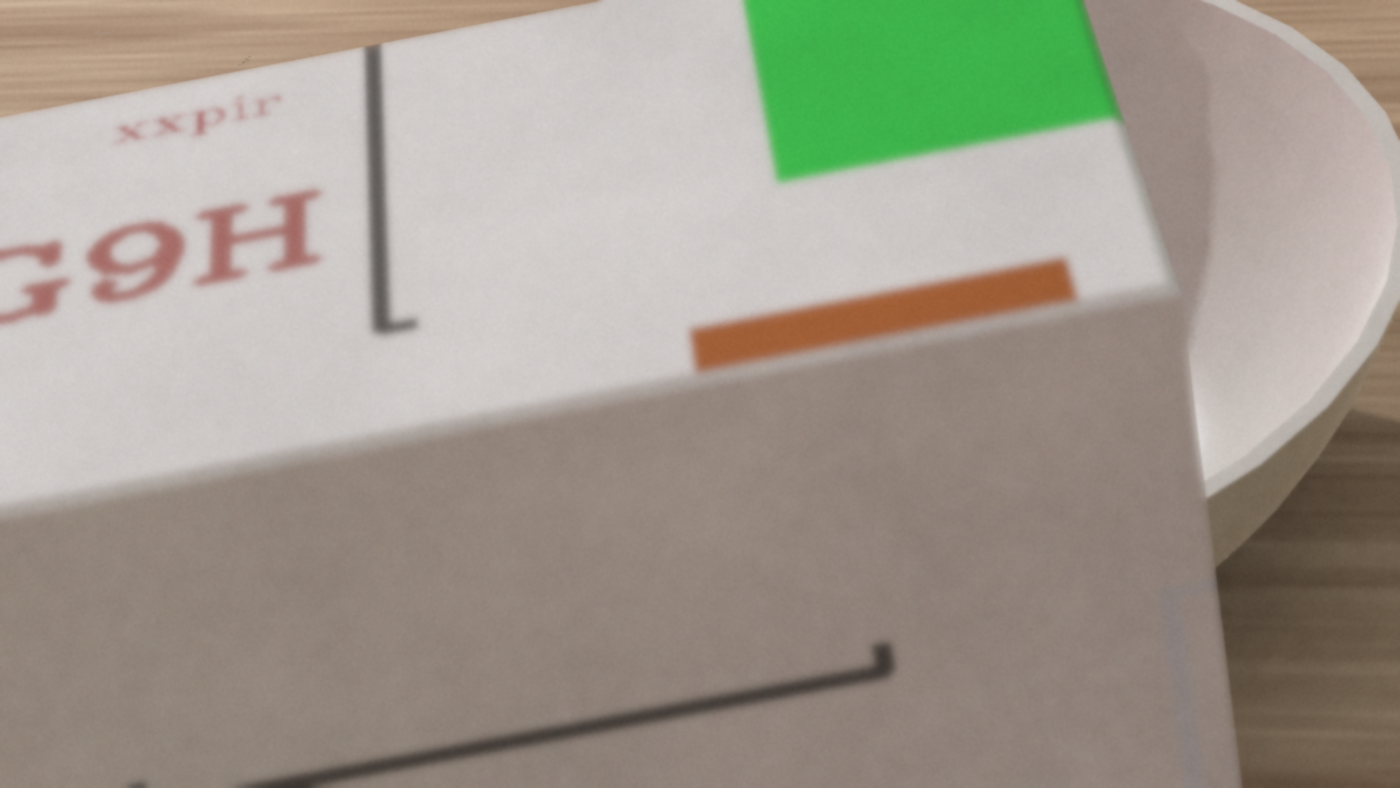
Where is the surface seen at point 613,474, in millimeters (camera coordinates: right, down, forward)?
(-7, 6, 309)

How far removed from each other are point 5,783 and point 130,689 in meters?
0.01

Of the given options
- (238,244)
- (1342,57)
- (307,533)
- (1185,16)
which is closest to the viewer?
(307,533)

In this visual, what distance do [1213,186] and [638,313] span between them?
33.0cm

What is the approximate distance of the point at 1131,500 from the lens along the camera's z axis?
315 millimetres

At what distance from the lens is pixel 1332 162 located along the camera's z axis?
1.984 ft

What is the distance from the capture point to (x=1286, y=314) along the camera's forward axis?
1.994 ft

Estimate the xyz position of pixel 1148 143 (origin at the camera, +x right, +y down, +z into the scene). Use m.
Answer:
(0.073, -0.041, 0.641)

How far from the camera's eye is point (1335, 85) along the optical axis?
0.60 meters

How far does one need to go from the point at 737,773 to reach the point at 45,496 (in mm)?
63

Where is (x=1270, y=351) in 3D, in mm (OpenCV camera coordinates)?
(88, -7, 608)

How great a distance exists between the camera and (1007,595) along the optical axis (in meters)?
0.32

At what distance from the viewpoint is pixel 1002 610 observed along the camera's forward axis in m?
0.32

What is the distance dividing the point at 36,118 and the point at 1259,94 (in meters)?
0.31

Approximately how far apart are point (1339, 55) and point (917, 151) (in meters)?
0.40

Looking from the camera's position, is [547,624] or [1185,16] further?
[1185,16]

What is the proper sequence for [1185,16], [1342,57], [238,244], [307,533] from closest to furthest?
[307,533], [238,244], [1185,16], [1342,57]

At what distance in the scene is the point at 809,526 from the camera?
31.3 centimetres

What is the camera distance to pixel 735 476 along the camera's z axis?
12.21 inches

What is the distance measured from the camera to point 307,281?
325mm

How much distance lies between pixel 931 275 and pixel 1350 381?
0.806ft

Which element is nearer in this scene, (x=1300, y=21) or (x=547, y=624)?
(x=547, y=624)
